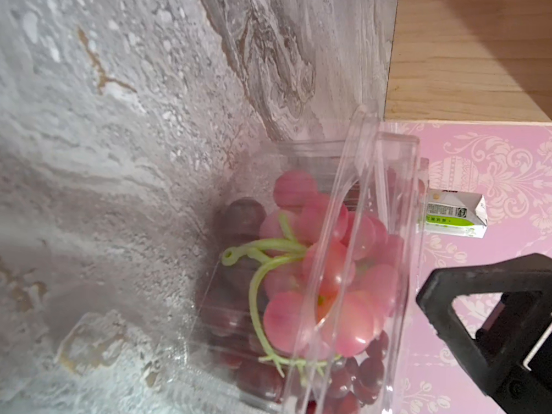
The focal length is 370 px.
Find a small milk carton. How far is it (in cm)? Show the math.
Pixel: (454, 212)
Edges: (454, 234), (459, 192)
Apparent size = sqrt((459 - 454)^2 + (234 - 192)^2) = 42 px
Actual size: about 5.1 cm
Depth = focal length * actual size / apparent size = 370 * 5.1 / 42 = 44.9 cm
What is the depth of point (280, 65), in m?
0.194
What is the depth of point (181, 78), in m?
0.125
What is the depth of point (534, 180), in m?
0.705
